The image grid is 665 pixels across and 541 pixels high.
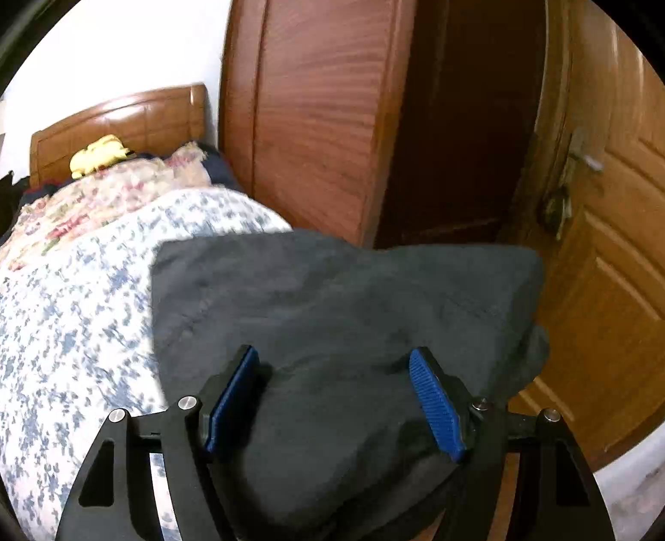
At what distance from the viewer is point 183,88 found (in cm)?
129.0

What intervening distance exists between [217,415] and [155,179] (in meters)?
1.358

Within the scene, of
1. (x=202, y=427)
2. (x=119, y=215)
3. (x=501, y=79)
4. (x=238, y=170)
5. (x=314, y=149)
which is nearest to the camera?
(x=202, y=427)

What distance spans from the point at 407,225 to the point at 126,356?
20.06 inches

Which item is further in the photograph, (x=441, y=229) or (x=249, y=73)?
(x=249, y=73)

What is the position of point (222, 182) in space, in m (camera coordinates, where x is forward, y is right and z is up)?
(1.021, -0.468, 0.372)

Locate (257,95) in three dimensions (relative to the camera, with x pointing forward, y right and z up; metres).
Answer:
(0.733, -0.256, 0.594)

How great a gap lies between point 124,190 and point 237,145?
0.626 m

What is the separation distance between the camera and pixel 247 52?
2.464 ft

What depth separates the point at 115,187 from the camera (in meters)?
0.974

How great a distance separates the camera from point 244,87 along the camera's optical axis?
83.7 centimetres

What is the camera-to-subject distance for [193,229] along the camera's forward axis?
0.570 metres

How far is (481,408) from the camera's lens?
6.7cm

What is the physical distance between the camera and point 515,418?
6.3 cm

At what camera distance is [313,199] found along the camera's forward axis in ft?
1.866

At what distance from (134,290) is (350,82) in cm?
57.1

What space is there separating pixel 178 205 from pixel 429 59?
712 mm

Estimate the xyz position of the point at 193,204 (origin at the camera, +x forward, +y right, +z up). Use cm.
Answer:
(66.3, -39.2, 18.8)

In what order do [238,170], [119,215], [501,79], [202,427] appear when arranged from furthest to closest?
1. [238,170]
2. [119,215]
3. [501,79]
4. [202,427]

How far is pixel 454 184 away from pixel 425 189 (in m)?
0.062

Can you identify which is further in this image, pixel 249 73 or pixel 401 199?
pixel 249 73

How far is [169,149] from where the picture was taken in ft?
4.686

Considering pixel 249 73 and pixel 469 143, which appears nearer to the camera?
pixel 469 143
